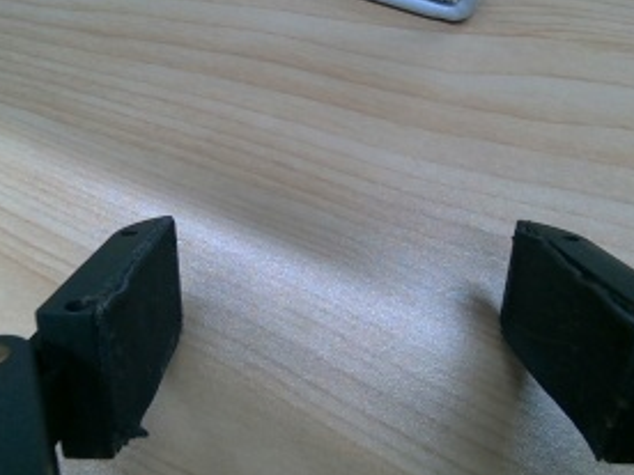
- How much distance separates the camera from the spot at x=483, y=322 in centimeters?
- approx. 10.8 cm
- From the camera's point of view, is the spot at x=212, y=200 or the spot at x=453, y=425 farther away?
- the spot at x=212, y=200
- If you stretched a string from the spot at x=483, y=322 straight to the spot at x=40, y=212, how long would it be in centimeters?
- approx. 10.5 cm
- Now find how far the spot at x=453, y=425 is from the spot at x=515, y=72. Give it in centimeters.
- approx. 9.9 cm
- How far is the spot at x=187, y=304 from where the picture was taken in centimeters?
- approx. 10.8 cm
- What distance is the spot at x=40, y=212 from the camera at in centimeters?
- approx. 11.6 cm
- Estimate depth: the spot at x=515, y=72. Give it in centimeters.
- approx. 14.2 cm
